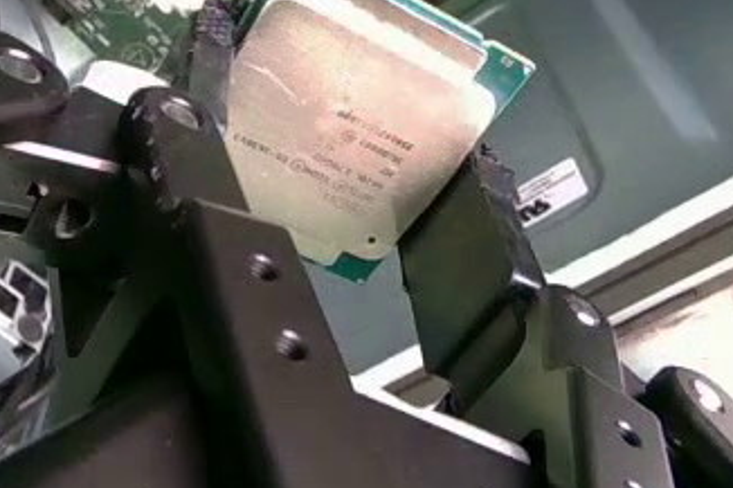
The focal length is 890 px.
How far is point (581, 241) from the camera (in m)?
0.210
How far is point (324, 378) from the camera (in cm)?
7.9
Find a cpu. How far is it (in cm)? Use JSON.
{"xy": [351, 151], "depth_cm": 14.9}
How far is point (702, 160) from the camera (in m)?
0.204
